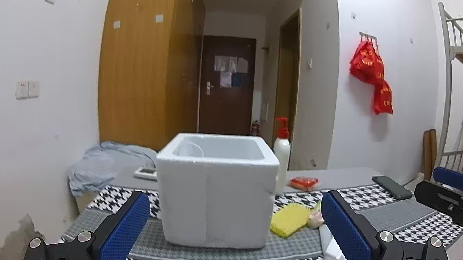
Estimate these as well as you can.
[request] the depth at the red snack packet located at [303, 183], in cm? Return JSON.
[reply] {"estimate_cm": 54.5}
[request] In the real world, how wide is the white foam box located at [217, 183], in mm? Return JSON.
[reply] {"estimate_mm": 171}
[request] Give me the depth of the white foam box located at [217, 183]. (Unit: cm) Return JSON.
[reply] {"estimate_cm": 28.5}
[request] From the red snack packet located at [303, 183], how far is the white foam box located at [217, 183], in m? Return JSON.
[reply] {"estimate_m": 0.346}
